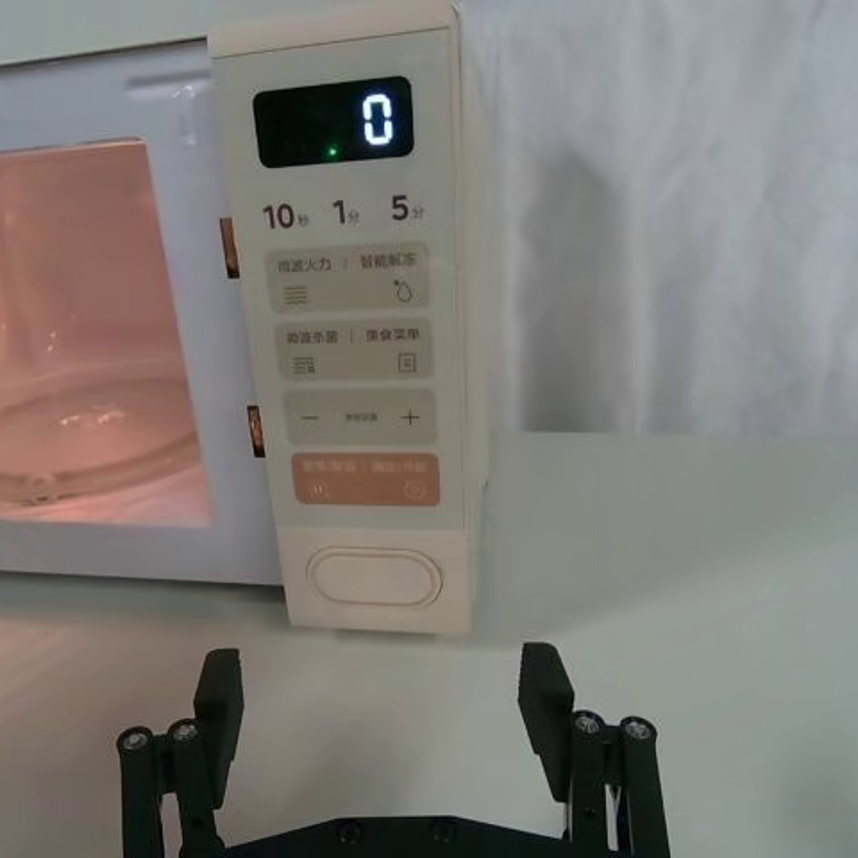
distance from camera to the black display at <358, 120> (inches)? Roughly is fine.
9
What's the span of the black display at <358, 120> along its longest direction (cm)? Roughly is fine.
5
